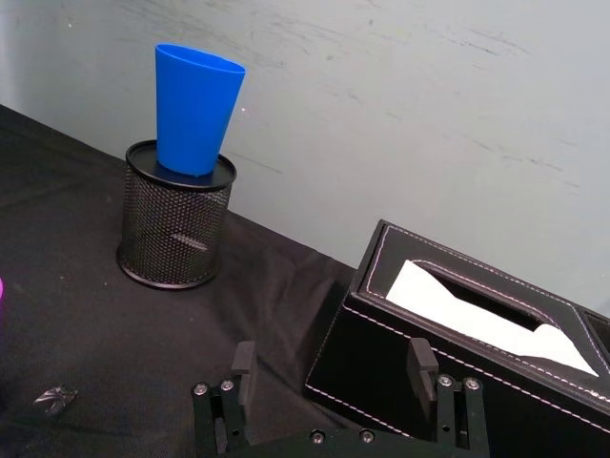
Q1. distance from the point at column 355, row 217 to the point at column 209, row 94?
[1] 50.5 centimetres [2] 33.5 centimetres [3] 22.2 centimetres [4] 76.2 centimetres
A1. 1

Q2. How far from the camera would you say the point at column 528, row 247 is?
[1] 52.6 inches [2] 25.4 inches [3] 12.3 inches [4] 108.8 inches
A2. 2

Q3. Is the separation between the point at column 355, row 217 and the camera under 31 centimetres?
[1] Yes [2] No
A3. 2

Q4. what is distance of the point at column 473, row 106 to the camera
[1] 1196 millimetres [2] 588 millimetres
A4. 2

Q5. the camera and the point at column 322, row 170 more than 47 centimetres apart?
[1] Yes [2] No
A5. 1

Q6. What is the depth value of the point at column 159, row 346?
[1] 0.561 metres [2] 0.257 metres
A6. 2

